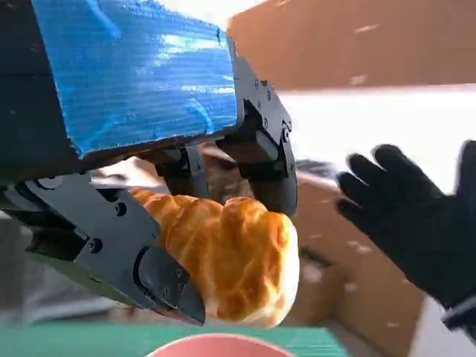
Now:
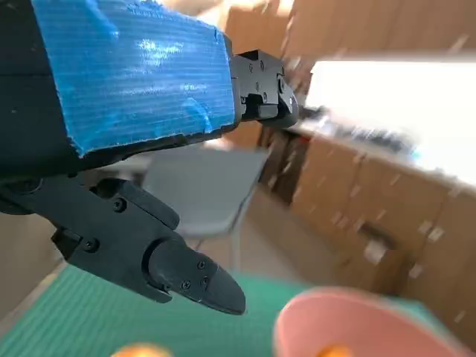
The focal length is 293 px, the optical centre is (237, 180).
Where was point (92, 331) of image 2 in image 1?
out of view
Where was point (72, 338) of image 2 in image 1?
out of view
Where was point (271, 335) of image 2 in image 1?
out of view
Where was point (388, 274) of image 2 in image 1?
[326, 295]
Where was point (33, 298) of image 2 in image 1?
out of view
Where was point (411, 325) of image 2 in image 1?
[282, 354]
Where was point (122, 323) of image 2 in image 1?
out of view
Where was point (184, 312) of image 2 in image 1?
out of view
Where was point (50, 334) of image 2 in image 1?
out of view
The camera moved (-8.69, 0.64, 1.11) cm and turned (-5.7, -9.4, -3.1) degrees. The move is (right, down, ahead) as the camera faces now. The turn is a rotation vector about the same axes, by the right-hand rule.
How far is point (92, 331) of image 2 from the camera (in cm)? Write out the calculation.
In image 1: out of view, so can't triangulate
Depth ≈ 30.0 cm
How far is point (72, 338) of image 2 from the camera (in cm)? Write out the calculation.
In image 1: out of view, so can't triangulate
Depth ≈ 28.7 cm
